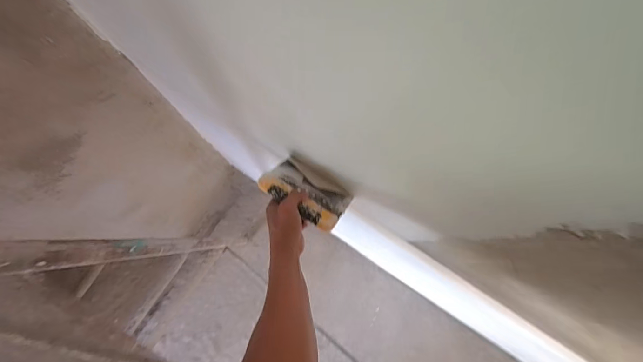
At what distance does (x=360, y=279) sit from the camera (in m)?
1.915

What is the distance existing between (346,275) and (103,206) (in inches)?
50.56

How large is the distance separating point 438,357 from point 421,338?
0.144 m

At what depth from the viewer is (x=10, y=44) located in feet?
1.882

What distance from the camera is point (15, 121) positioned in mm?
663

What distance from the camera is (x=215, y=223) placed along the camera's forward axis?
205.3cm

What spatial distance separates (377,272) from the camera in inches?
74.91

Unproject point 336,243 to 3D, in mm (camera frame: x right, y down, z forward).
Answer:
(89, 364, 1931)

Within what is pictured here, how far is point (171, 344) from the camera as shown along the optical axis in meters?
1.808

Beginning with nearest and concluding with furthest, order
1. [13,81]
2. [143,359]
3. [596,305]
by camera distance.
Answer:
[596,305] < [143,359] < [13,81]

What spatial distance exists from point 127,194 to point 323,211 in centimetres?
88.0

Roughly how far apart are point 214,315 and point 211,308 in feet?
0.129

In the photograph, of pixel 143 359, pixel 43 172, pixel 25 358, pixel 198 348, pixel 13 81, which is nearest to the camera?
pixel 143 359

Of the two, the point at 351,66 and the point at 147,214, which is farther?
the point at 147,214

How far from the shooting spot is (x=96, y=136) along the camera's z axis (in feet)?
2.815

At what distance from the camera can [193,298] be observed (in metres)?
1.831

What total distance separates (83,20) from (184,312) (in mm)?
1569

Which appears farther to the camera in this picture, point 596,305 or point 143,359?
point 143,359

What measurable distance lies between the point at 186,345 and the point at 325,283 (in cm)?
81.7

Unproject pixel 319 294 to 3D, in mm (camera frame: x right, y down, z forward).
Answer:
(-8, 650, 1904)

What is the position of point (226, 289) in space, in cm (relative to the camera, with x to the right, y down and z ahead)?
(-52.5, 59.9, 184.6)

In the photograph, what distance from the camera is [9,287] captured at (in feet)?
1.832

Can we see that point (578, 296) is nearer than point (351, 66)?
Yes
